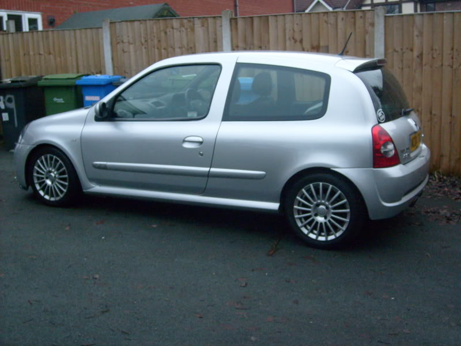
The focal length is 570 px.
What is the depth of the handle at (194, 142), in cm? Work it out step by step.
Endpoints: (182, 141), (203, 141)
Real size: about 15.8 cm
Size in pixels = 203 - 182 = 21 px
Depth = focal length * real size / size in pixels = 570 * 15.8 / 21 = 428.9 cm
